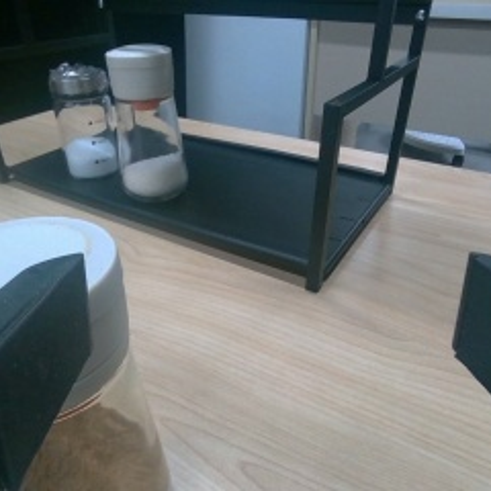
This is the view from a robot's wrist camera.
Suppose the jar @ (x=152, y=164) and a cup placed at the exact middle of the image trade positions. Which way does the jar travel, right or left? right
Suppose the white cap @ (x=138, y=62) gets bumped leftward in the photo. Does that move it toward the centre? no
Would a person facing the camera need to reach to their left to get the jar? no
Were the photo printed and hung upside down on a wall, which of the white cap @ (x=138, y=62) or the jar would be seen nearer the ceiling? the jar
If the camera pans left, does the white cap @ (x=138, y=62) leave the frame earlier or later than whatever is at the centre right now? later
